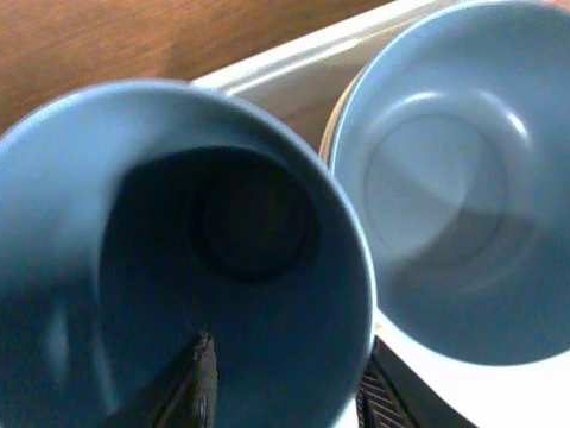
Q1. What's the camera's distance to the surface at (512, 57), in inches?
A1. 7.8

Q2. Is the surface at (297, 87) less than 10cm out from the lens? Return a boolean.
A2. False

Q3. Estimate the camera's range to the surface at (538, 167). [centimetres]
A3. 22.6

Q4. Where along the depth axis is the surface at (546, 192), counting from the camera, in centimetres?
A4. 22.4

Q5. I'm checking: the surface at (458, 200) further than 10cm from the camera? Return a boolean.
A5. True

